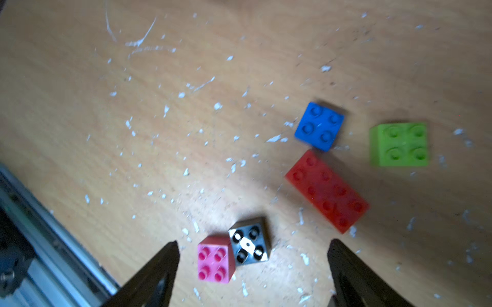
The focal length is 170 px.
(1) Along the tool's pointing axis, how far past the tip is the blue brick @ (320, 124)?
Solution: 8.0 cm
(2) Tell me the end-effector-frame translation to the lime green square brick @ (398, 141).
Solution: 11.6 cm to the right, 3.5 cm up, 6.1 cm forward
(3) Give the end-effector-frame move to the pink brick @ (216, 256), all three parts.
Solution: 3.1 cm to the left, 6.5 cm down, 4.0 cm forward
